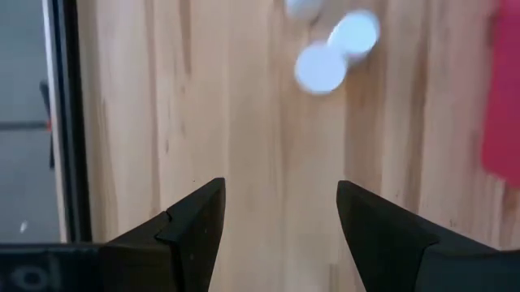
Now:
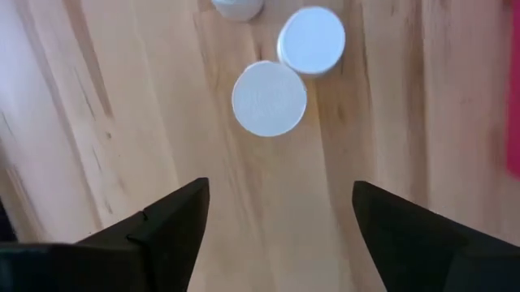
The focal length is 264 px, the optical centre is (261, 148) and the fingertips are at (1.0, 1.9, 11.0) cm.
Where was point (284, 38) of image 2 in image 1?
[335, 33]
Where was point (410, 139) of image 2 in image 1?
[410, 130]
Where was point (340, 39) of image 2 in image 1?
[374, 34]
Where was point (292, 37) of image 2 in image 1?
[340, 32]
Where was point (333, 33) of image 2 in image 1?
[369, 31]
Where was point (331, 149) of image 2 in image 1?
[351, 127]
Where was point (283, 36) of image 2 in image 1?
[335, 32]
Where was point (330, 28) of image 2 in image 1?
[368, 27]
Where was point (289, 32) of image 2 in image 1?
[339, 29]
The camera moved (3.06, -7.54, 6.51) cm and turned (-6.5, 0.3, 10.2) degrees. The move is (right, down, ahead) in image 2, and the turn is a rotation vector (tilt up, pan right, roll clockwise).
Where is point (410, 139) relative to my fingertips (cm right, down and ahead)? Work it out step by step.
Same point in image 1: (410, 130)
Lens distortion: small
Without the rotation = (410, 130) rotated by (6.5, -0.3, -10.2) degrees = (403, 73)
Parallax in y = 73 - 139 = -66 px
Pixels from centre = 73 - 148 = -75 px
Depth = (focal length * move down - pixels from centre * move ahead) / parallax = (264 * (-7.54) - (-75) * 6.51) / (-66) = (-1990.56 - (-488.25)) / (-66) = -1502.31 / (-66) = 22.8 cm
Right of the camera = (x - centre x) * depth / focal length = (410 - 261) * 22.8 / 264 = 12.9 cm
Down from the camera = (y - centre y) * depth / focal length = (139 - 148) * 22.8 / 264 = -0.8 cm
From the fingertips = (right, down, depth) - fingertips = (12.9, -0.8, 22.8) - (1.0, 1.9, 11.0) = (11.9, -2.7, 11.8) cm
Between the fingers? no
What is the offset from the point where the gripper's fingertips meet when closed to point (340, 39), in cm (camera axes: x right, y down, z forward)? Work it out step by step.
Same point in image 1: (374, 34)
Lens distortion: small
Without the rotation = (374, 34) rotated by (6.5, -0.3, -10.2) degrees = (353, -23)
Parallax in y = -23 - 39 = -62 px
Pixels from centre = -23 - 148 = -171 px
Depth = (focal length * move down - pixels from centre * move ahead) / parallax = (264 * (-7.54) - (-171) * 6.51) / (-62) = (-1990.56 - (-1113.21)) / (-62) = -877.35 / (-62) = 14.2 cm
Right of the camera = (x - centre x) * depth / focal length = (340 - 261) * 14.2 / 264 = 4.2 cm
Down from the camera = (y - centre y) * depth / focal length = (39 - 148) * 14.2 / 264 = -5.9 cm
From the fingertips = (right, down, depth) - fingertips = (4.2, -5.9, 14.2) - (1.0, 1.9, 11.0) = (3.2, -7.8, 3.2) cm
Between the fingers? no
